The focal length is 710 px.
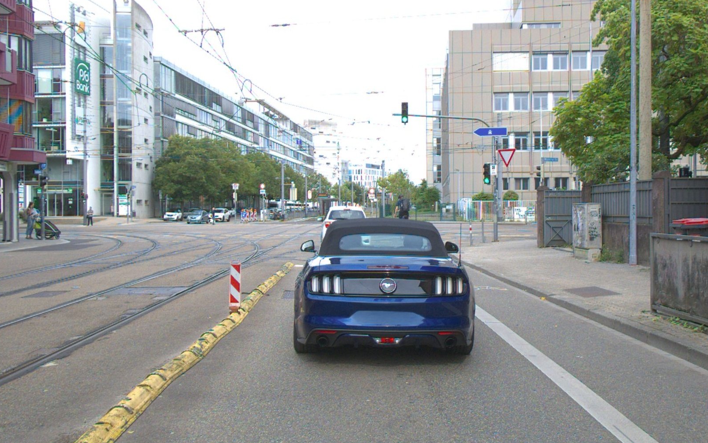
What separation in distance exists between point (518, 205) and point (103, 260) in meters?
57.8

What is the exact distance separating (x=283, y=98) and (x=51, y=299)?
1569 centimetres

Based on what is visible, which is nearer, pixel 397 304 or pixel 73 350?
pixel 397 304

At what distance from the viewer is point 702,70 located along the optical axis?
78.2ft

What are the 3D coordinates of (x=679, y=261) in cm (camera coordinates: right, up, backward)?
(407, -48, -878)

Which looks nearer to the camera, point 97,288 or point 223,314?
point 223,314

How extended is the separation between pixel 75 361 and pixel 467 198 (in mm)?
70796

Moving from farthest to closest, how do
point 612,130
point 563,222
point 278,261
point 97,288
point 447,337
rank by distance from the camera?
1. point 612,130
2. point 563,222
3. point 278,261
4. point 97,288
5. point 447,337

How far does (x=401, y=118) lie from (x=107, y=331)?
21.4 metres

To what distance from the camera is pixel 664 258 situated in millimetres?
9182

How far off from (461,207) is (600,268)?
63.9 meters

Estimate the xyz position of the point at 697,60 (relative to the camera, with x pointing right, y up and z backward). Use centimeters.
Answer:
(1166, 522, -2364)

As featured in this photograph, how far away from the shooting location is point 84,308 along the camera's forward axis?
11.0m

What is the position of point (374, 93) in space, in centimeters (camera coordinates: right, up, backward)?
(78, 470, -2734)

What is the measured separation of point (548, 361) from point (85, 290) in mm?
9400

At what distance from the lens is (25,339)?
845 centimetres

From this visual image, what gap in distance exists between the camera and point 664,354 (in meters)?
7.54

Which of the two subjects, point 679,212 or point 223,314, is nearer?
point 223,314

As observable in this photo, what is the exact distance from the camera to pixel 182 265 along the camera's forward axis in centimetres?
1920

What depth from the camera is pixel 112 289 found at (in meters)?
13.8

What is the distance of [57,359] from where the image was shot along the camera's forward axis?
7228mm

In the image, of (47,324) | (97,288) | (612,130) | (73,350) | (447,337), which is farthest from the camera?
(612,130)

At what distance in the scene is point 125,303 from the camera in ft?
37.8
